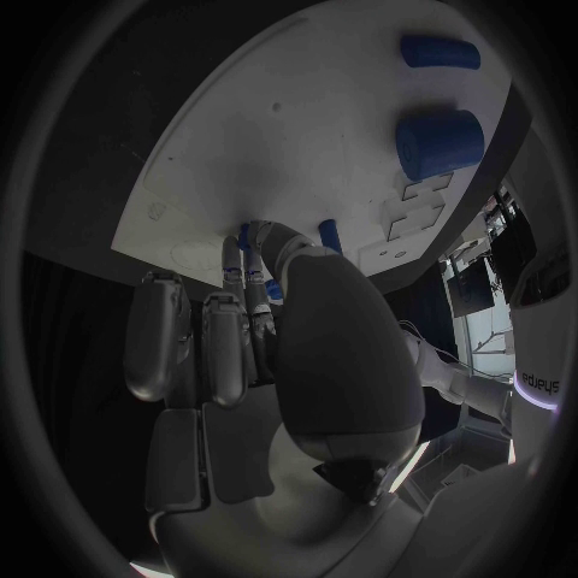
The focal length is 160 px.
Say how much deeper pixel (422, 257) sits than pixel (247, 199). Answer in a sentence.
With pixel (247, 199) set to zero depth, pixel (422, 257) sits at 21.2 centimeters.

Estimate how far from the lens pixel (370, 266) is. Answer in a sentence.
Seen from the camera, pixel (370, 266) lies at a depth of 28.6 centimeters.

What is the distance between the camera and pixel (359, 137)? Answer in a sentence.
The distance between the camera and pixel (359, 137) comes out to 8.0 centimeters.

